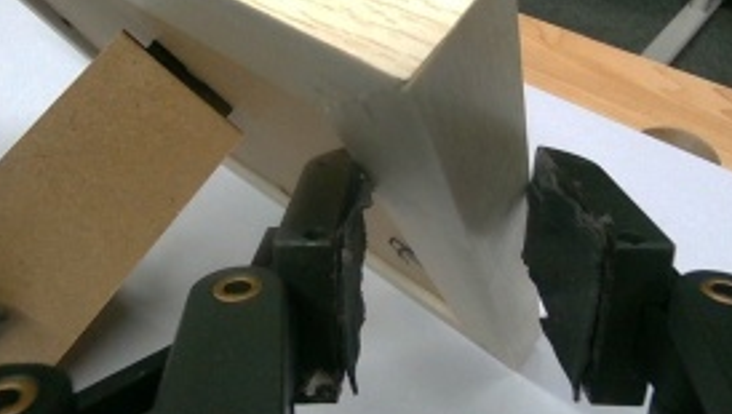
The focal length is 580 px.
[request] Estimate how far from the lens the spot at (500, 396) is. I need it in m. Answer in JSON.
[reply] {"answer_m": 0.222}
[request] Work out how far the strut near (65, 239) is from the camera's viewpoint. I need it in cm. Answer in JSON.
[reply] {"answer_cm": 17.7}
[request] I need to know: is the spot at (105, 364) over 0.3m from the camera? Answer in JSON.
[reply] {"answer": false}
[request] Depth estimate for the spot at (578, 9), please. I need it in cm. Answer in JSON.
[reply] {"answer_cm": 152.7}
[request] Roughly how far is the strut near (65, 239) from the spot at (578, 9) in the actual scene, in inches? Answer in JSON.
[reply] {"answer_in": 63.1}
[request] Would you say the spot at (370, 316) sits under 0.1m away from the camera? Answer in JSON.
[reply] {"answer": false}
